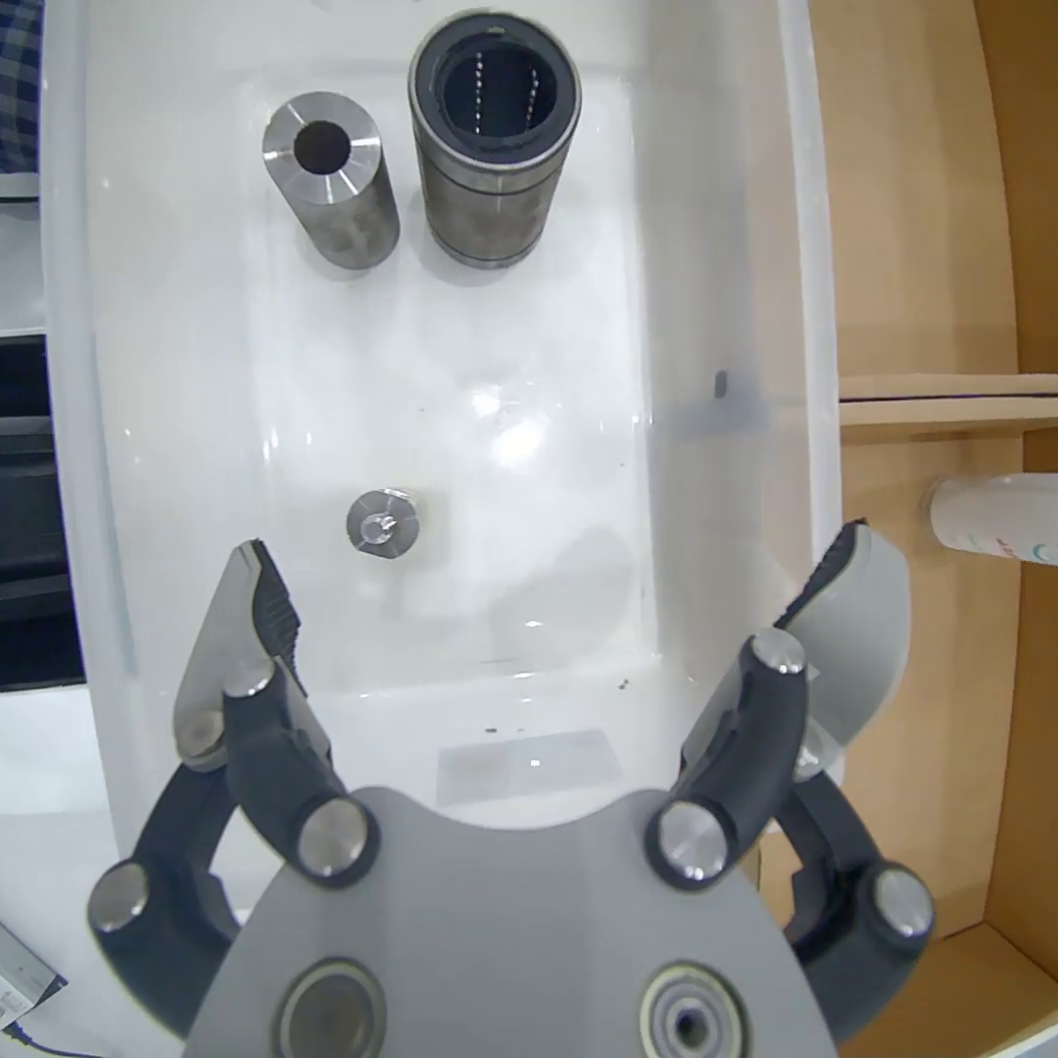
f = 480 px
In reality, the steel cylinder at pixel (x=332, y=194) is 3.5 cm wide.
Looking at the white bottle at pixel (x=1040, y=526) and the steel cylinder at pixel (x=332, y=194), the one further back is the white bottle.
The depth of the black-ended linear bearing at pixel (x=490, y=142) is 13.7 cm.
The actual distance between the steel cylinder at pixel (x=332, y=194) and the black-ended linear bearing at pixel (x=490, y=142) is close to 5.5 cm.
